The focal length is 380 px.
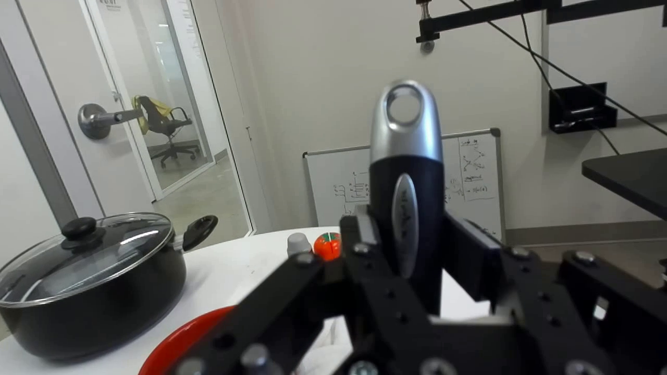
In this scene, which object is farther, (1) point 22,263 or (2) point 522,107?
(2) point 522,107

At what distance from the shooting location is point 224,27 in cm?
182.2

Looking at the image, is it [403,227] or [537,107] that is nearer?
[403,227]

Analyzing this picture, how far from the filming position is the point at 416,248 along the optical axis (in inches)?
5.86

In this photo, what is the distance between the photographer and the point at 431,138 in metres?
0.153

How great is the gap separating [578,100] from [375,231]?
77.33 inches

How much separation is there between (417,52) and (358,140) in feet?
1.654

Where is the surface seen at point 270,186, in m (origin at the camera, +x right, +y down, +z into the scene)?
(-0.338, -0.008, 2.055)

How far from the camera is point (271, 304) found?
0.324 ft

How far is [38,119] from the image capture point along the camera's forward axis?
804mm

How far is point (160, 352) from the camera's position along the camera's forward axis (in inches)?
16.42

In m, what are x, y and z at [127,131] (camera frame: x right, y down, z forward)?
(-0.549, -0.150, 1.023)

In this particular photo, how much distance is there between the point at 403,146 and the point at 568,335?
0.088 m

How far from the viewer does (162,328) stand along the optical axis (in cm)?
54.8

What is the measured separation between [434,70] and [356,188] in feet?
2.362

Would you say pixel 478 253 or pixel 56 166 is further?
pixel 56 166

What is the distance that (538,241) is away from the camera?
2.077 meters
